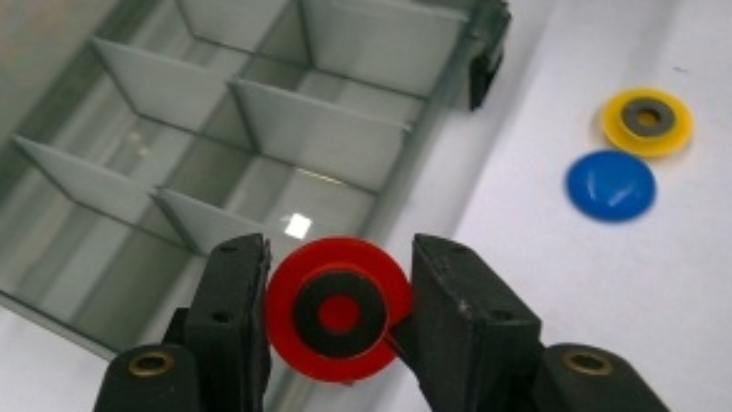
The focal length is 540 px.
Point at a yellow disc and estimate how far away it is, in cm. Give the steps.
Position in the image: (648, 122)
Endpoints: (607, 102), (685, 141)
Size in the image = sqrt((685 - 607)**2 + (141 - 102)**2) = 87 px
Actual size ~ 2.9 cm
Depth = focal length * actual size / size in the image = 540 * 2.9 / 87 = 18.0 cm
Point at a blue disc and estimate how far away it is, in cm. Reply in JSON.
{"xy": [611, 187], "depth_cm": 18.3}
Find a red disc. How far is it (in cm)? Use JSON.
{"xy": [336, 254], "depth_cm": 9.8}
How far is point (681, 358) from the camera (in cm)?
16.3
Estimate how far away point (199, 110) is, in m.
0.21
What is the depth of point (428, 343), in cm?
8.9
